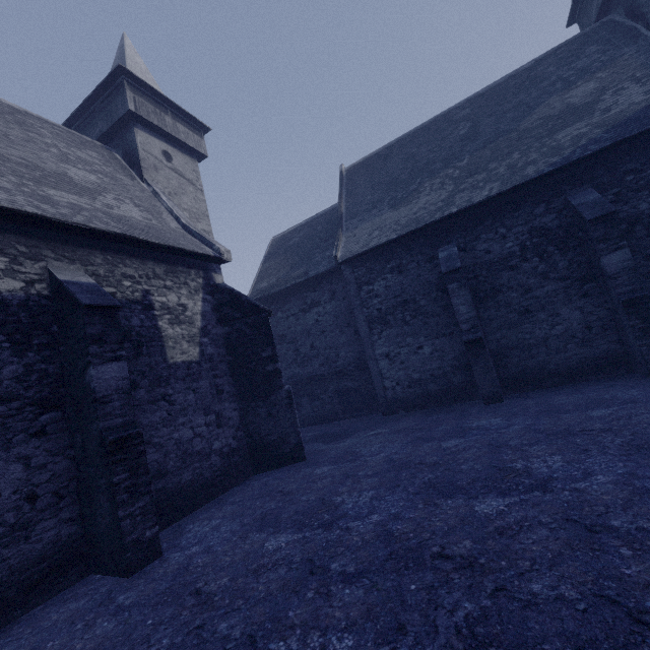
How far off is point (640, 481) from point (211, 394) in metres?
8.97

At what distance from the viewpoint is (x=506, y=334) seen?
1164 cm

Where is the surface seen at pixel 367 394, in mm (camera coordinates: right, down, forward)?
(1944, 3209, 14992)

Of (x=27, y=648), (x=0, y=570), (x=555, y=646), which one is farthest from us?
(x=0, y=570)

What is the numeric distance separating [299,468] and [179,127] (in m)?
15.0

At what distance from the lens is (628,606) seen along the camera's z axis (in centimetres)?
265

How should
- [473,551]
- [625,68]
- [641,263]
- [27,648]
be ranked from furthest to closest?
[625,68] > [641,263] > [27,648] > [473,551]

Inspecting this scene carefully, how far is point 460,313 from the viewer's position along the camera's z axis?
11.4m

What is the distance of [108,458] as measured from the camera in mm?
5660

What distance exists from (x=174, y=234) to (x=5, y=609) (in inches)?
351

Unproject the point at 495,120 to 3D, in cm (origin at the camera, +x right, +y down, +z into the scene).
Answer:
(722, -869, 1380)

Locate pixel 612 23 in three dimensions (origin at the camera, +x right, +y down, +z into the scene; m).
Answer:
(11.35, -11.87, 12.81)

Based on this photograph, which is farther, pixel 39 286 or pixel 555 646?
pixel 39 286

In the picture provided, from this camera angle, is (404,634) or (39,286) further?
(39,286)

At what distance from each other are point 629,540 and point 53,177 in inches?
515

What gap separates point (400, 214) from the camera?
14.0 metres

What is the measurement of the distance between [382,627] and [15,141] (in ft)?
43.1

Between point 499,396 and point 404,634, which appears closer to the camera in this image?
point 404,634

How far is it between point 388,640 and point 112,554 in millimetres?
5136

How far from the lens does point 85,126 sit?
535 inches

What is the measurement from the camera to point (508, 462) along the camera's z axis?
236 inches

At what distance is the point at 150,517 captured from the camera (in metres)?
5.90

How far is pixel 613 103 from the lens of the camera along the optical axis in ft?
36.0
